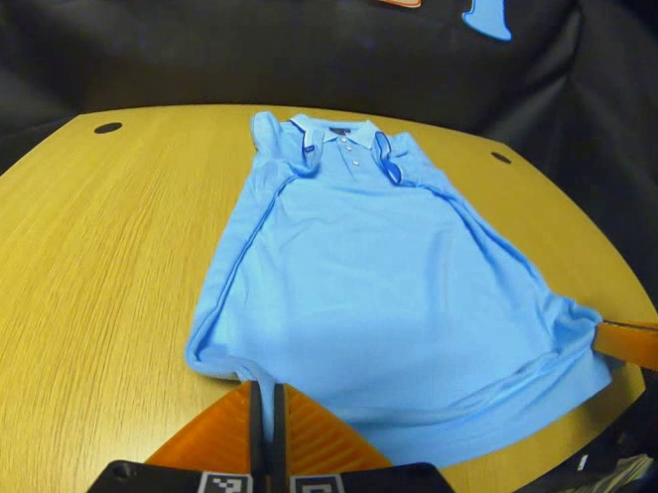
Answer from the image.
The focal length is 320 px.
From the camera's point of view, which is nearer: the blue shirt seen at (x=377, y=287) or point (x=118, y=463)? Point (x=118, y=463) sits closer.
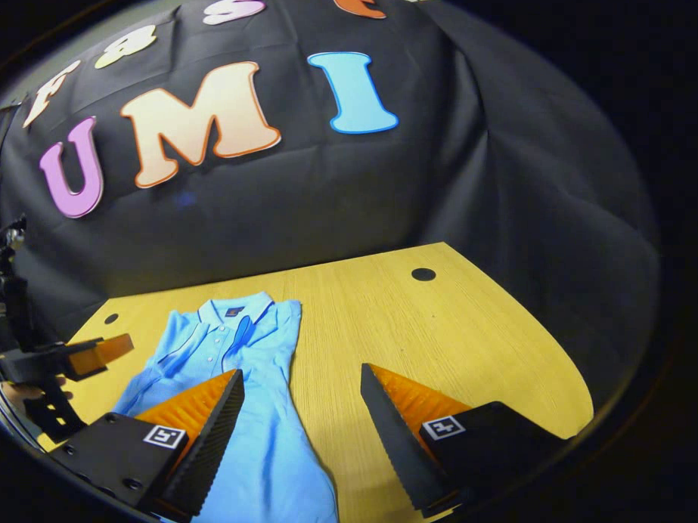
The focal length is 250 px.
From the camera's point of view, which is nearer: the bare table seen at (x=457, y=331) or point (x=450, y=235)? The bare table seen at (x=457, y=331) sits closer.
